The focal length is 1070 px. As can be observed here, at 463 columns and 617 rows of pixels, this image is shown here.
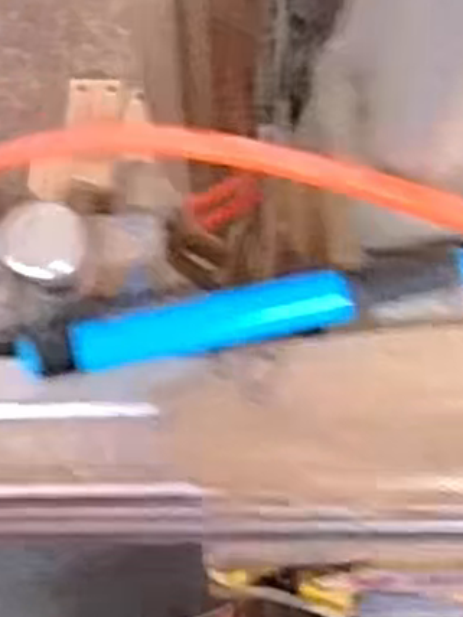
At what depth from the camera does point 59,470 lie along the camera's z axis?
262 millimetres

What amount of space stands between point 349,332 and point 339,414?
20 millimetres

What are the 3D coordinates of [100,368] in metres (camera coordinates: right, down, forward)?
(-0.031, 0.014, 0.257)

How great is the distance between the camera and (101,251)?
0.27 metres

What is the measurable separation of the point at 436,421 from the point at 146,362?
69 millimetres

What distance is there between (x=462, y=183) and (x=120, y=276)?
0.09 meters

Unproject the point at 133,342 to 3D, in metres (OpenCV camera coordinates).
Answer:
(-0.023, 0.008, 0.258)

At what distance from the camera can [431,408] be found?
0.26 metres

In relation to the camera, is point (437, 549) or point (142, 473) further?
point (437, 549)

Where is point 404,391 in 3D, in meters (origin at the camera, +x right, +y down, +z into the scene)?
(0.041, 0.019, 0.257)

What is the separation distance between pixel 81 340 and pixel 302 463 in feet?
0.19

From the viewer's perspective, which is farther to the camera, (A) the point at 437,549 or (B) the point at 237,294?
(A) the point at 437,549

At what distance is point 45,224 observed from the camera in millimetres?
252

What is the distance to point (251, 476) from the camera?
25.8 centimetres

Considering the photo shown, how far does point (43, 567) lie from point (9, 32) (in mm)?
724

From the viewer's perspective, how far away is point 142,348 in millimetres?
258

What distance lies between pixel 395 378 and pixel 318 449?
0.081 ft

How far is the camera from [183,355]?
26.0 centimetres

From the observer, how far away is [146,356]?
25.9cm

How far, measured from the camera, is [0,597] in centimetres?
132.9

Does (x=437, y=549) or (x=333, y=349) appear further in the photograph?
(x=437, y=549)
